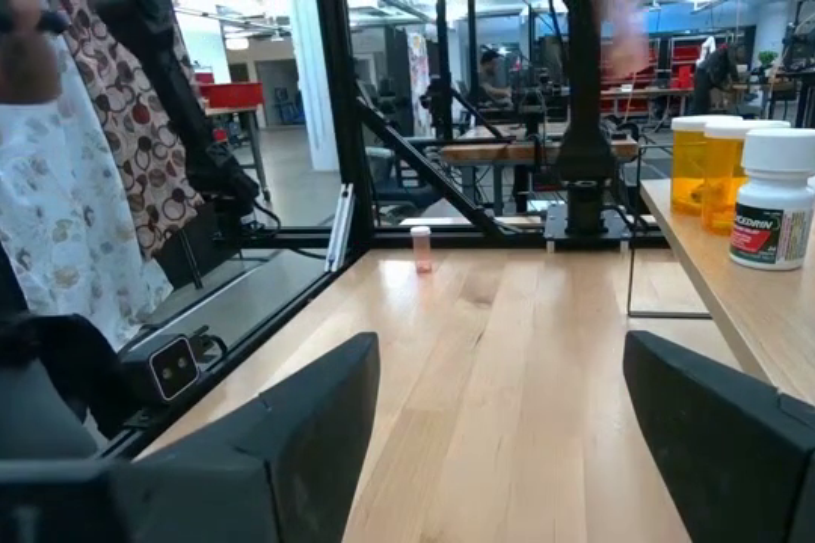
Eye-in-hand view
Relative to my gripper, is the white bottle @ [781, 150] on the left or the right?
To bring the tool in line with the white bottle @ [781, 150], nudge it right.

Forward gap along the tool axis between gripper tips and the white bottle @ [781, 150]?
Measured along the approach axis, the fingertips are short of the white bottle @ [781, 150] by 14 cm.

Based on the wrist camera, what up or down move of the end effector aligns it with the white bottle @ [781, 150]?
To bring the jaws onto the white bottle @ [781, 150] vertically in the wrist view, the gripper should travel 3 cm up.

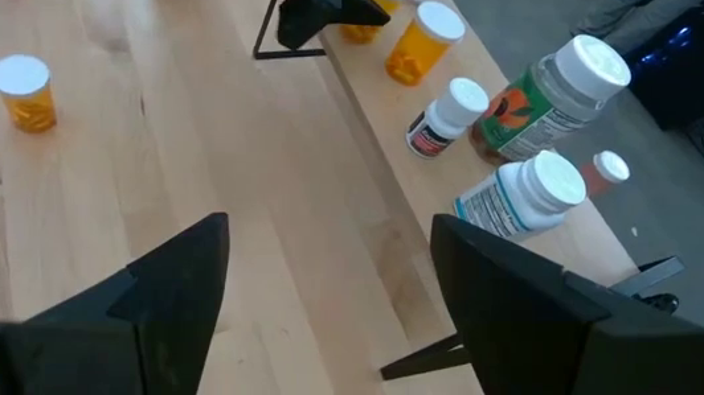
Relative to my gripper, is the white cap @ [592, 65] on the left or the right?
To bring the tool in line with the white cap @ [592, 65], nudge it right.

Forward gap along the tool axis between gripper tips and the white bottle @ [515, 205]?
Measured along the approach axis, the fingertips are short of the white bottle @ [515, 205] by 17 cm.

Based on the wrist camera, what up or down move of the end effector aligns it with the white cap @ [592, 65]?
To bring the jaws onto the white cap @ [592, 65] vertically in the wrist view, the gripper should travel 1 cm up.

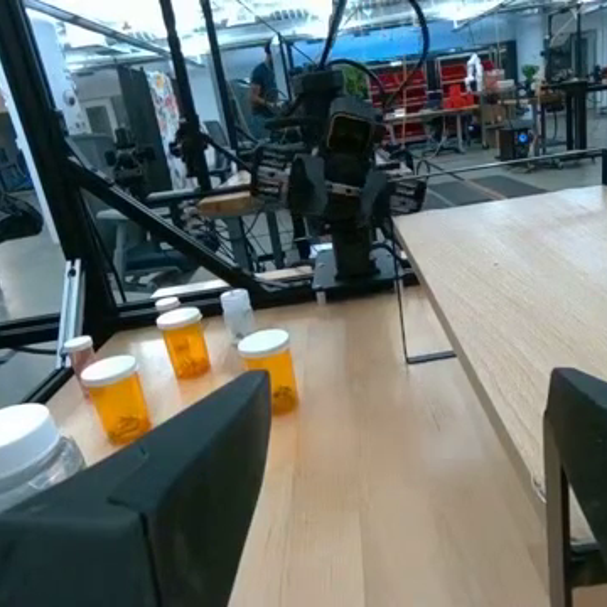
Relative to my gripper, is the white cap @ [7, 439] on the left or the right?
To bring the tool in line with the white cap @ [7, 439], nudge it left.

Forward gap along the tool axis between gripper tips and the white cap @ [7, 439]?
Measured along the approach axis, the fingertips are short of the white cap @ [7, 439] by 13 cm.

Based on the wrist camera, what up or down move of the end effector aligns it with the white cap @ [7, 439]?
To bring the jaws onto the white cap @ [7, 439] vertically in the wrist view, the gripper should travel 10 cm down.

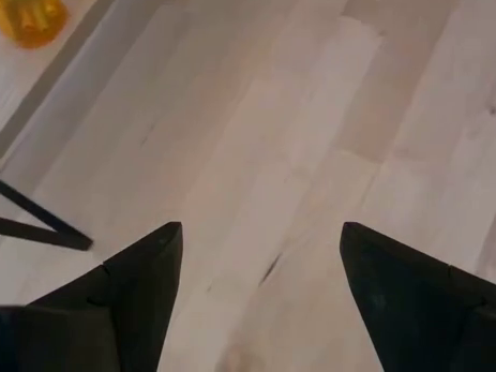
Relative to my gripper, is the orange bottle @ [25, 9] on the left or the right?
To bring the tool in line with the orange bottle @ [25, 9], nudge it left.

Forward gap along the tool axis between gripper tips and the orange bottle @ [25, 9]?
Measured along the approach axis, the fingertips are short of the orange bottle @ [25, 9] by 11 cm.

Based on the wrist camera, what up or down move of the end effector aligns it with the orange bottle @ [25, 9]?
To bring the jaws onto the orange bottle @ [25, 9] vertically in the wrist view, the gripper should travel 8 cm up.

